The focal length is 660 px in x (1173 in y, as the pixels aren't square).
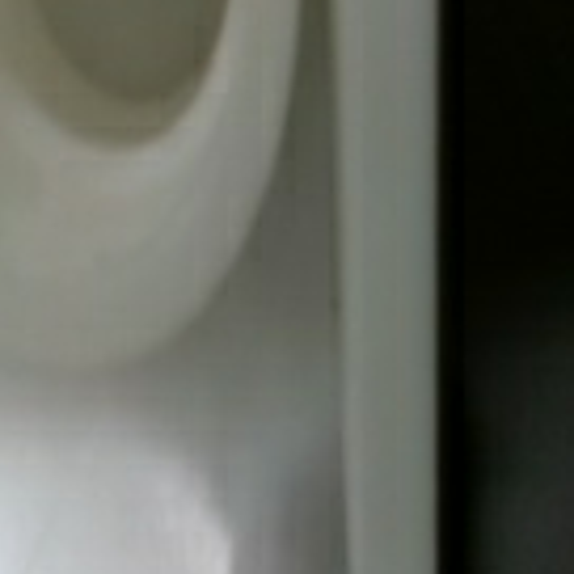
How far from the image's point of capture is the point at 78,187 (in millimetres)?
77

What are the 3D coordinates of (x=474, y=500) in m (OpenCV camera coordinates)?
(0.026, 0.017, 0.090)

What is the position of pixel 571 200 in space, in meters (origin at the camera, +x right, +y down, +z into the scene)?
(0.035, -0.006, 0.081)

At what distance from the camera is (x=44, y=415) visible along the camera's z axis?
87 millimetres

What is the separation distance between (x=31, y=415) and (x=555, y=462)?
69 mm

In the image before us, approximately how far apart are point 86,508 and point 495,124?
0.060 metres

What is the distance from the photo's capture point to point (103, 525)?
9.1 cm

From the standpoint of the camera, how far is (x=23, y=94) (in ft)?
0.250

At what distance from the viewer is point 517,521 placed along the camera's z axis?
9.1 centimetres

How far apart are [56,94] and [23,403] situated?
0.078 ft

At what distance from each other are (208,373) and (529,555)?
47 millimetres

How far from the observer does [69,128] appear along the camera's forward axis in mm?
77

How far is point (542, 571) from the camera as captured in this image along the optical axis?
0.092m

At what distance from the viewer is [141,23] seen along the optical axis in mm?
76

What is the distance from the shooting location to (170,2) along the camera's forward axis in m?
0.076

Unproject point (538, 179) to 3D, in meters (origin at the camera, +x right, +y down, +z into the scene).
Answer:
(0.031, -0.007, 0.081)

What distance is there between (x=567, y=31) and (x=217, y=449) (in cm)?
5.2
